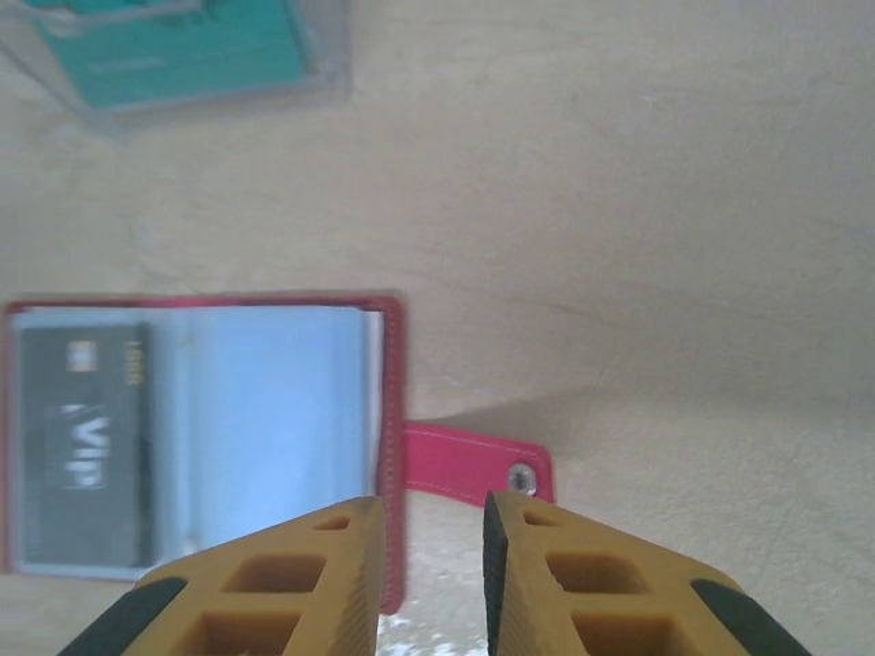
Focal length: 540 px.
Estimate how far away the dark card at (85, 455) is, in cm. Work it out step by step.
Actual size ≈ 8.7 cm
Opposite edges: (83, 326), (88, 564)
Size in pixels = √((88 − 83)² + (564 − 326)²) = 238 px
Depth = focal length × actual size / size in pixels = 540 × 8.7 / 238 = 19.7 cm
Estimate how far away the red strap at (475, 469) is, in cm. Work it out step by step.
Actual size ≈ 4.8 cm
Opposite edges: (406, 456), (552, 484)
Size in pixels = √((552 − 406)² + (484 − 456)²) = 149 px
Depth = focal length × actual size / size in pixels = 540 × 4.8 / 149 = 17.4 cm
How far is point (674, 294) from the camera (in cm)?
16.1
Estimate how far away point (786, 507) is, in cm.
15.5
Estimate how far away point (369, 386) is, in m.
0.178
